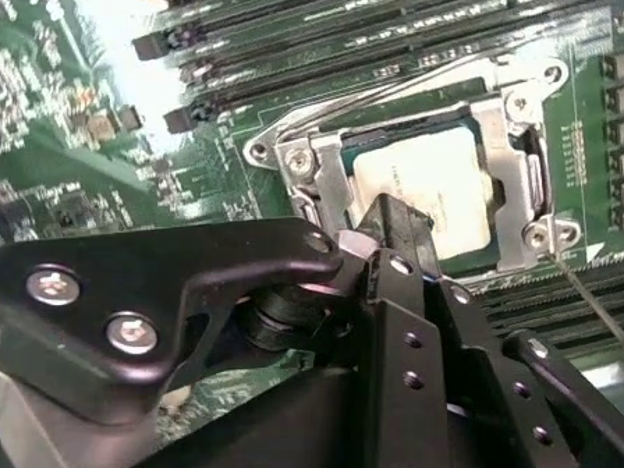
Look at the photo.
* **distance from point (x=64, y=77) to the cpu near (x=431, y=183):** 12 cm
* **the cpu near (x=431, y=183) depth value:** 17 cm
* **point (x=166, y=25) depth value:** 17 cm
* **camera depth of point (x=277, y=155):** 18 cm
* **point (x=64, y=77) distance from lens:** 18 cm
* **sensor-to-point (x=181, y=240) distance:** 10 cm
